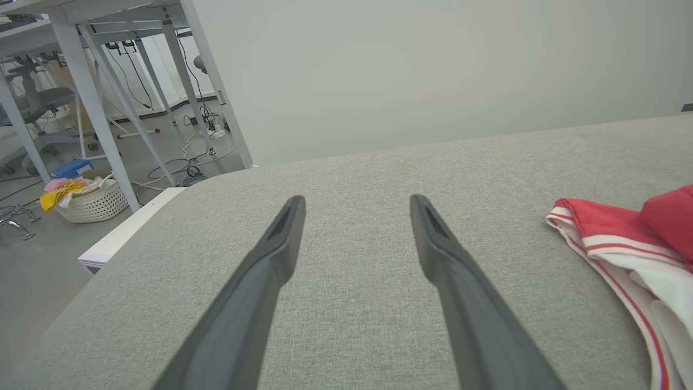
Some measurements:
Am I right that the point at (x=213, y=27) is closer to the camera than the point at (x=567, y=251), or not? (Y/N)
N

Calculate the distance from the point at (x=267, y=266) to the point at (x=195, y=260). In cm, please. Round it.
27

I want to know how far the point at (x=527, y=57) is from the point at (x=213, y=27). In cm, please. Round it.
70

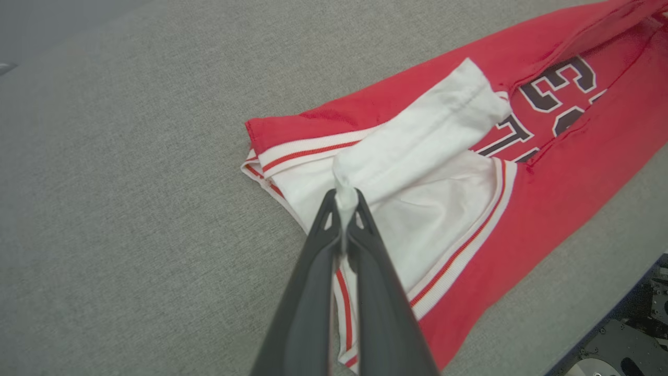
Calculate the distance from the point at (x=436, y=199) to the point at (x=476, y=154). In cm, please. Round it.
5

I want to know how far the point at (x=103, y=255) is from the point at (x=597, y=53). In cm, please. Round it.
45

